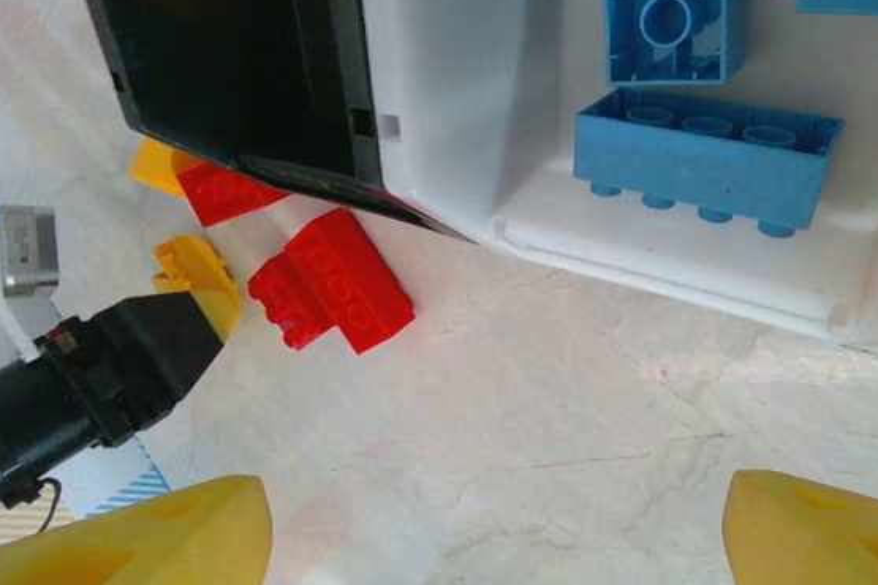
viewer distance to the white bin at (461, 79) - 16.3 cm.
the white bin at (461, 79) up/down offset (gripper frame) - Up 4.6 cm.
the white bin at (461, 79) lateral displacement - Left 0.8 cm.
